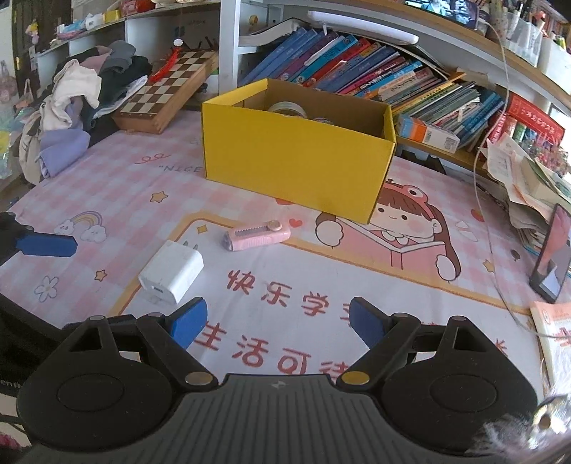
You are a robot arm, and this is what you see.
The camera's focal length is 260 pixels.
Q: Depth-wise, how much farther is the surface at (444,168) than the surface at (395,35)?
A) 17.0 centimeters
B) 37.8 centimeters
C) 25.4 centimeters
A: A
Q: Between the surface at (232,155) and the surface at (502,202), what's closest to the camera?
A) the surface at (502,202)
B) the surface at (232,155)
A: B
Q: Along the viewing direction, how far away is the surface at (250,62)?
A) 561.0 centimeters
B) 123.1 centimeters
C) 57.7 centimeters
D) 262.8 centimeters
A: C
Q: distance from camera to the surface at (297,173)?
A) 16.1 centimeters
B) 31.9 centimeters
A: B
Q: Depth estimate for the surface at (107,116), please.
A) 130.3 centimeters
B) 48.8 centimeters
C) 79.7 centimeters
A: B
Q: What's the spatial distance between the surface at (297,173) and the surface at (107,116)?
A) 219.8 centimeters
B) 23.7 centimeters
C) 104.6 centimeters
D) 49.8 centimeters
A: D
Q: how far away is the surface at (395,35) from the surface at (250,62)
A) 37.3 centimeters
B) 143.0 centimeters
C) 280.0 centimeters
D) 73.0 centimeters
A: A
Q: Determine the distance from the surface at (444,168) to the surface at (232,155).
A) 27.0 centimeters
B) 49.1 centimeters
A: B
